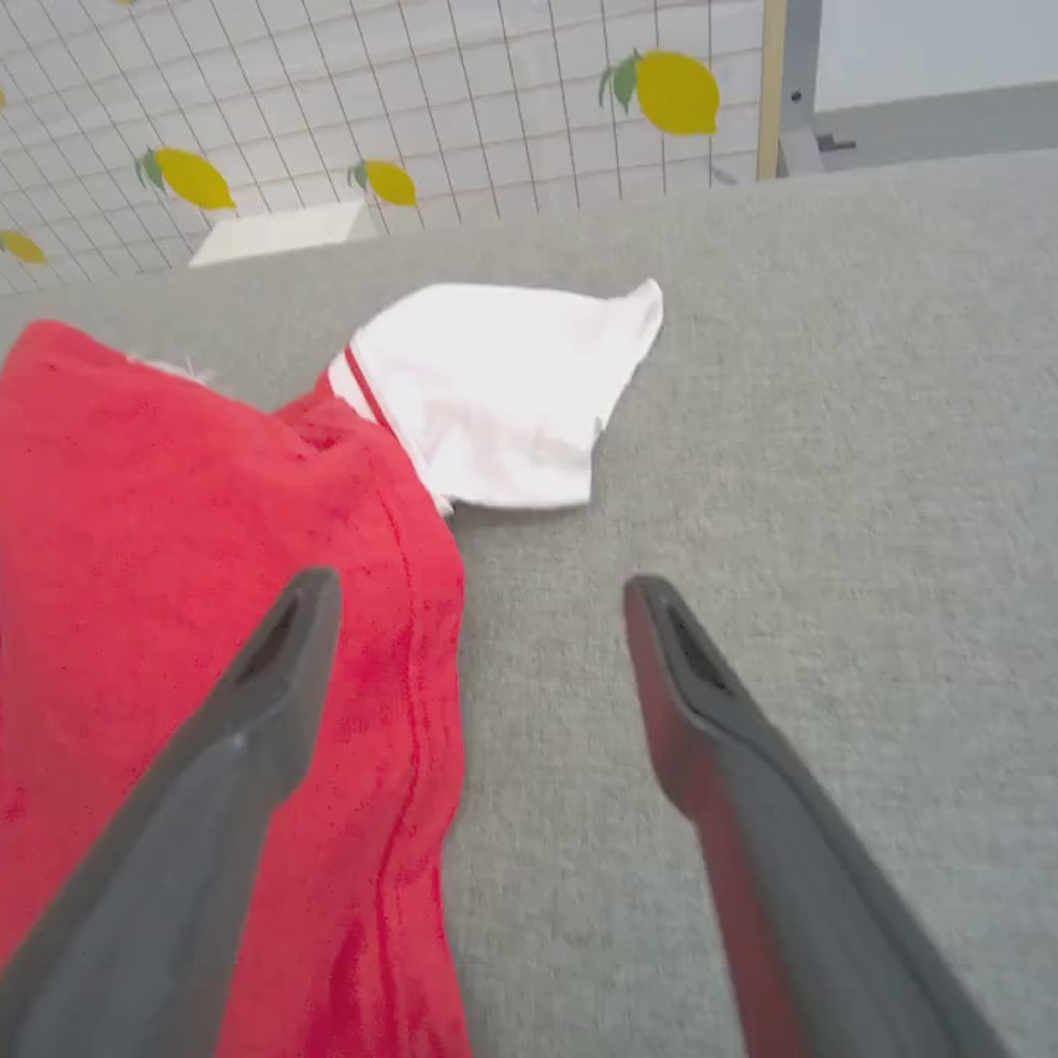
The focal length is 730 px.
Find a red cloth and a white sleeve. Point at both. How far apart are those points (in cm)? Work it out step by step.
Red cloth: pixel (152, 497), depth: about 17.3 cm
White sleeve: pixel (485, 369), depth: about 25.6 cm
Offset in the image plane: about 9.6 cm
Depth offset = 25.6 - 17.3 = 8.3 cm
Straight-line distance = sqrt(offset in the image plane^2 + depth offset^2) = sqrt(9.6^2 + 8.3^2) = 12.7 cm
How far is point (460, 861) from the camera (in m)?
0.181
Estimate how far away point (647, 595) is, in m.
0.104
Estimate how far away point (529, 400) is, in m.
0.243
